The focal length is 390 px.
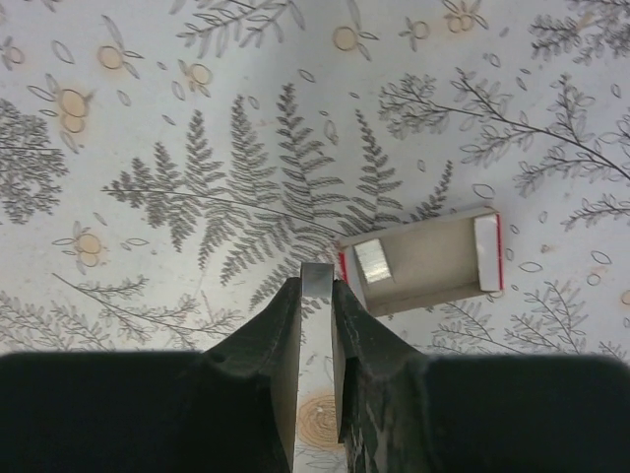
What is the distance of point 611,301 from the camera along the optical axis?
0.18 meters

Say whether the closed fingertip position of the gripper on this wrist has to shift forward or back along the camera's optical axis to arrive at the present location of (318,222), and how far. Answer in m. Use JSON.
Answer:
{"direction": "forward", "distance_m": 0.019}

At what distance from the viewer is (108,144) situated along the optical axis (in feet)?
0.51

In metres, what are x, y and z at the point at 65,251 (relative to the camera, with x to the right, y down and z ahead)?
(-0.115, 0.005, 0.174)

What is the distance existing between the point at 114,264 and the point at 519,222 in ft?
0.60

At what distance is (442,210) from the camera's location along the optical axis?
0.546ft

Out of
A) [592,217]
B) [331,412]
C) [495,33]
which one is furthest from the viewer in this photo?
[331,412]

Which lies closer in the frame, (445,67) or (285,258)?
(445,67)

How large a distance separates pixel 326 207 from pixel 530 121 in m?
0.09

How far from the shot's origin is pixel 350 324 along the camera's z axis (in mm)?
97

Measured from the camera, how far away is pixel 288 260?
17.5cm

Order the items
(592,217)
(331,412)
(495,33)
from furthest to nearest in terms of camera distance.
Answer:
(331,412)
(592,217)
(495,33)

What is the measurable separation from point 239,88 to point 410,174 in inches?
3.02

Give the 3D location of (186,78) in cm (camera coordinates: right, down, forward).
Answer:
(-5.0, -6.2, 14.6)

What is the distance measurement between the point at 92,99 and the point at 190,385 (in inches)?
6.11

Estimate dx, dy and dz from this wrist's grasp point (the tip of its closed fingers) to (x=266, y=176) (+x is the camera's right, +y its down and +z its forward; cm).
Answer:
(-2.1, -4.5, 1.2)

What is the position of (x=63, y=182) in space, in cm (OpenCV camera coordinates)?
(-10.8, -2.5, 16.2)

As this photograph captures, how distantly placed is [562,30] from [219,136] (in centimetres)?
13.5

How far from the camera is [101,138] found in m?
0.15

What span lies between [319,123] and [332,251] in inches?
2.19

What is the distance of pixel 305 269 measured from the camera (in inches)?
5.88

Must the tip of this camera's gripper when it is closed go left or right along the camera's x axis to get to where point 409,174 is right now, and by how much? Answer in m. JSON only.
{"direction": "right", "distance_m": 0.039}

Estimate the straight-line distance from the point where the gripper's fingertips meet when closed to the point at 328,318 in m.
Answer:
0.04

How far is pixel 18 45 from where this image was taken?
0.14 m

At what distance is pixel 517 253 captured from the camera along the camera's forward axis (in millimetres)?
174

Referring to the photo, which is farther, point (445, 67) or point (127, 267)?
point (127, 267)

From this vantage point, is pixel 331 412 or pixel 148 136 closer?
pixel 148 136
